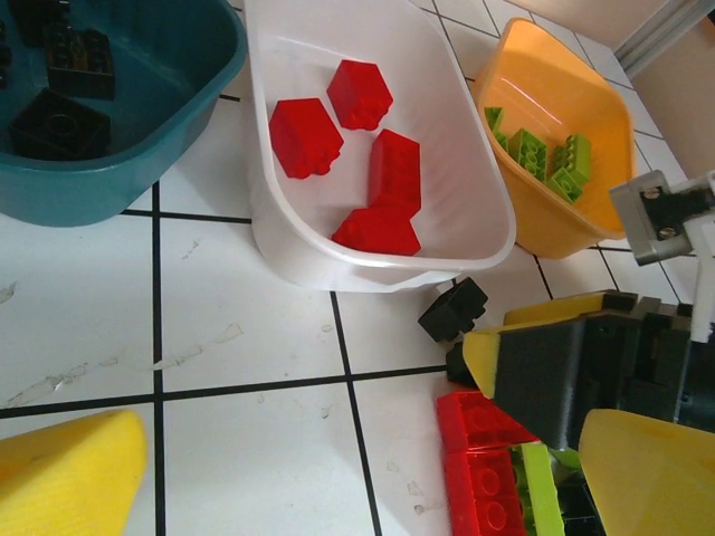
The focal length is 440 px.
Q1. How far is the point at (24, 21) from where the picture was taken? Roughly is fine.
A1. 243 mm

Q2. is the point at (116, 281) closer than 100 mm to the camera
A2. No

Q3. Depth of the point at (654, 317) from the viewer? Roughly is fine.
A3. 186 mm

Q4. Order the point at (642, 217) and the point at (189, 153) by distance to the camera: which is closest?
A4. The point at (642, 217)

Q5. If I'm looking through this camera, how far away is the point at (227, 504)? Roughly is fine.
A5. 196 mm

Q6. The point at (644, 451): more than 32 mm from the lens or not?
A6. Yes

